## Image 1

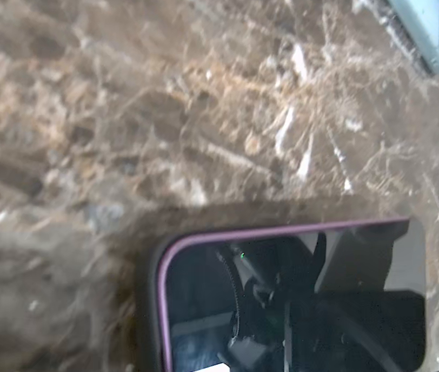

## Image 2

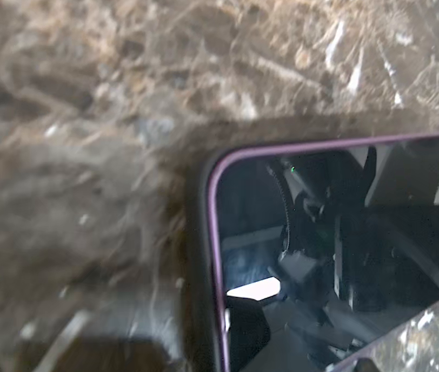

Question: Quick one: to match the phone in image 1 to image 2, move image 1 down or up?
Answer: up

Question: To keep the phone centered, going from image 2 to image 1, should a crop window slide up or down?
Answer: down

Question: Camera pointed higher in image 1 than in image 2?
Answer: yes

